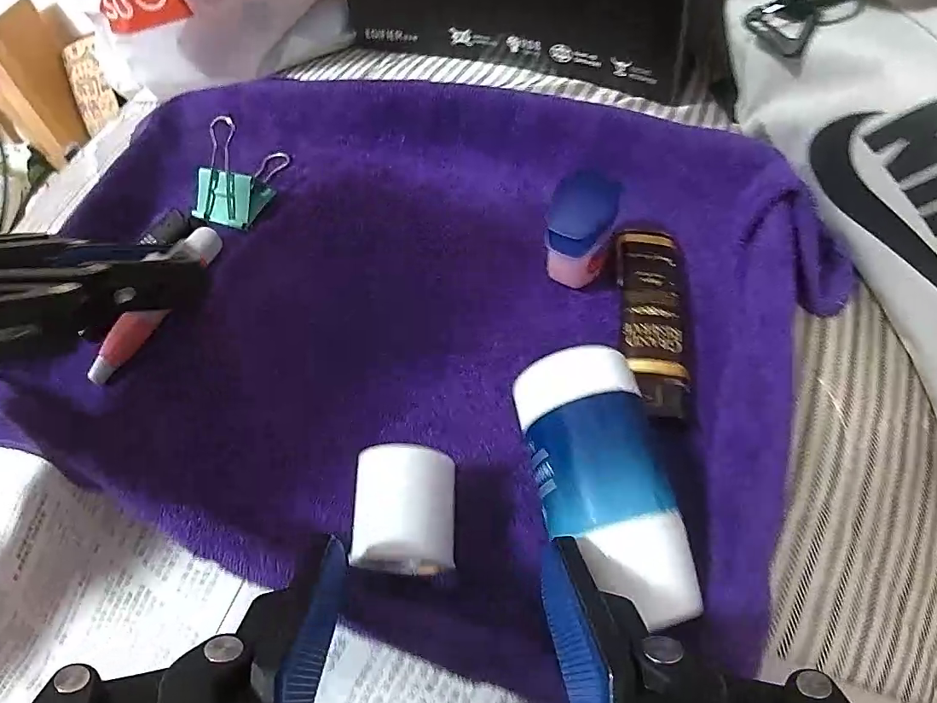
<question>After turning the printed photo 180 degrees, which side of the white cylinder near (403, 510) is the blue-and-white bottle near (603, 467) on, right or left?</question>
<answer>left</answer>
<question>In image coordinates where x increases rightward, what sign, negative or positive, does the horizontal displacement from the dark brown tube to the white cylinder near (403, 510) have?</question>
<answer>negative</answer>
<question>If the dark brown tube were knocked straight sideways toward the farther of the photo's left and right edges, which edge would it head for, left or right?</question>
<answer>left</answer>
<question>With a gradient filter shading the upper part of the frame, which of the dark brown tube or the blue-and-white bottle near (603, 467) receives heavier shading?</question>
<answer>the dark brown tube</answer>
